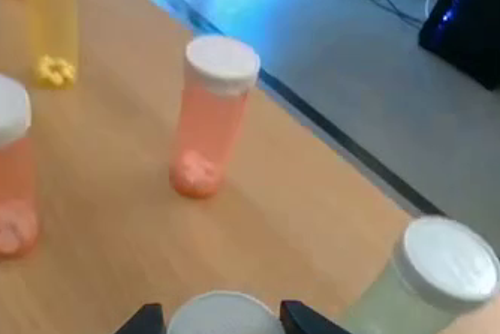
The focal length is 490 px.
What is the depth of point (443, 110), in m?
2.117
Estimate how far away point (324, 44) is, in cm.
233.5
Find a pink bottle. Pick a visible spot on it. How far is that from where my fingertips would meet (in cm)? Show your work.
Where the fingertips would meet: at (226, 324), depth ≈ 10.9 cm
Pink bottle: at (220, 57), depth ≈ 16.7 cm
Ahead = object depth − fingertip depth = 16.7 − 10.9 = 5.8 cm
Right of the fingertips ≈ 0.4 cm
Down from the fingertips ≈ -8.1 cm
Straight-line distance = √(ahead² + right² + down²) = √(5.8² + 0.4² + (-8.1)²) = 10.0 cm
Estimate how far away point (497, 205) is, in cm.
177.5
